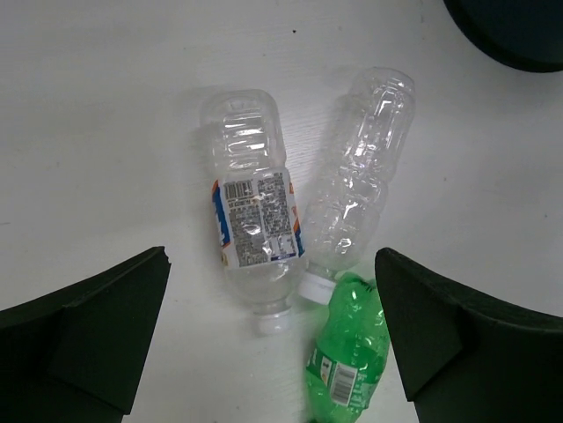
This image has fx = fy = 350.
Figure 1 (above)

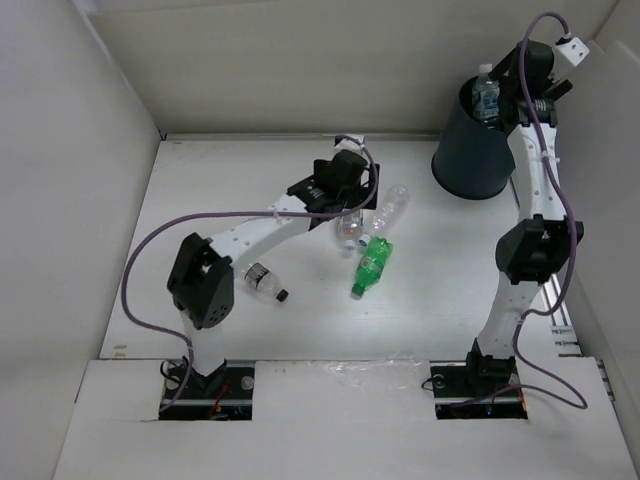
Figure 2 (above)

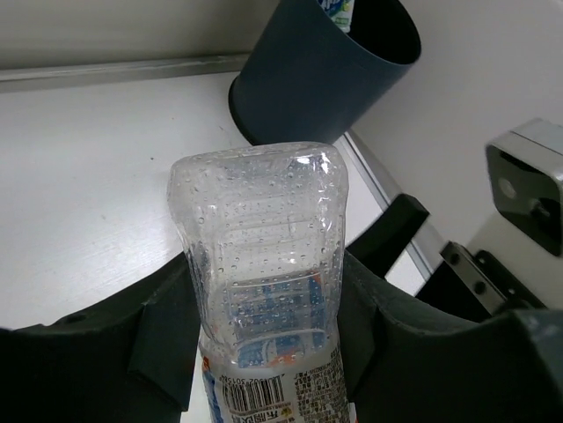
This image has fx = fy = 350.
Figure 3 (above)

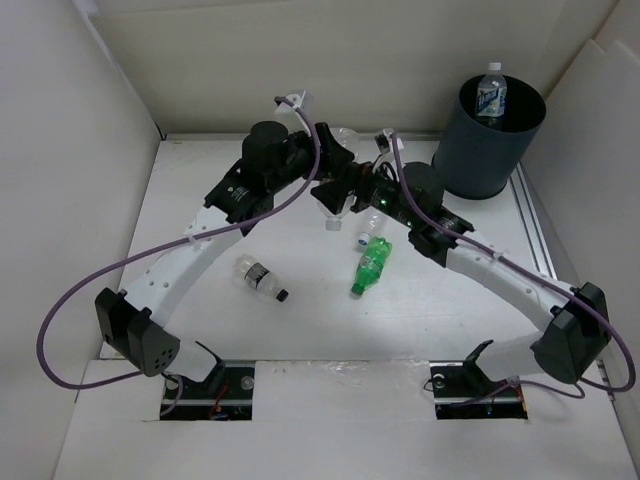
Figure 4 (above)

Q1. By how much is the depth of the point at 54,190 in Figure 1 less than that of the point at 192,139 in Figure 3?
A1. 11 in

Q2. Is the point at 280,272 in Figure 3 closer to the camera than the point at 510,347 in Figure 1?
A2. no

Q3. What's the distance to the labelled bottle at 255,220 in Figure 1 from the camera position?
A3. 10 in

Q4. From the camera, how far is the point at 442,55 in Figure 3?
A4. 25 in

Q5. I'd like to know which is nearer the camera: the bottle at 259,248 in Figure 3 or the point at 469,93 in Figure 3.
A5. the bottle at 259,248 in Figure 3

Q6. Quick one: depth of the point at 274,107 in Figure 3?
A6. 22 in

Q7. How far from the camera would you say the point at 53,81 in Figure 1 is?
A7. 12 in

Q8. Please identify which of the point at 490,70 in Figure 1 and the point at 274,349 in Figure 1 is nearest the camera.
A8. the point at 274,349 in Figure 1

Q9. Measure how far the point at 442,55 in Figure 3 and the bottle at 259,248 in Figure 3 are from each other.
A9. 27 in

